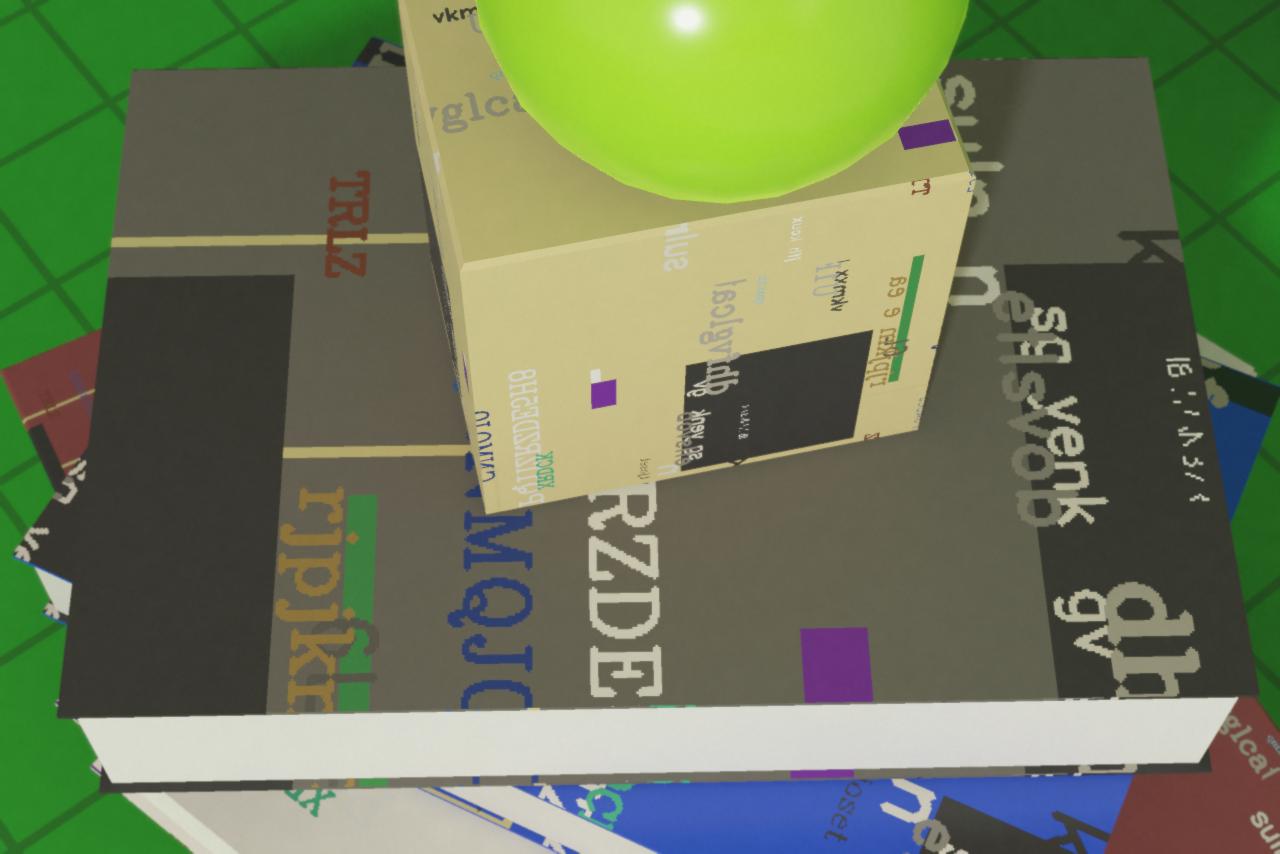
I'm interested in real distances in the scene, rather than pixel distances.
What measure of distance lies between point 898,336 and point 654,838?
0.091 meters

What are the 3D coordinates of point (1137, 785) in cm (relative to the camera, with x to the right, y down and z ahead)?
(9.4, 6.8, 41.9)

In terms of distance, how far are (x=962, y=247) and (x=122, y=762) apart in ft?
0.529

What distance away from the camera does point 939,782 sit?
36.0 centimetres

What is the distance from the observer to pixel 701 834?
0.356 metres

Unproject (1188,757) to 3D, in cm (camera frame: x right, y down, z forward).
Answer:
(8.9, 5.4, 35.9)

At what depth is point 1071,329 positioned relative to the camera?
36.6 cm

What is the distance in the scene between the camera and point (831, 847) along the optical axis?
35.5cm

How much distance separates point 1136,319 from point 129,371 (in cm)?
16.5

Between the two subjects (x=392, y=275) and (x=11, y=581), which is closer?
(x=392, y=275)

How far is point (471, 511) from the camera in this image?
0.348 m

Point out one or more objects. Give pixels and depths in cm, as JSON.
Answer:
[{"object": "book", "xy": [654, 611], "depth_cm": 34.0}]

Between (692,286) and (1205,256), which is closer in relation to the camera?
(692,286)

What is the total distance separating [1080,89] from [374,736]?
16.7 cm

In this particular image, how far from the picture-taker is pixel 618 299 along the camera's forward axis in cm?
30.3

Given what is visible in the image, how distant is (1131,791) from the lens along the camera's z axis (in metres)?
0.419

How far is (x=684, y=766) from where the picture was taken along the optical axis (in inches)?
14.08
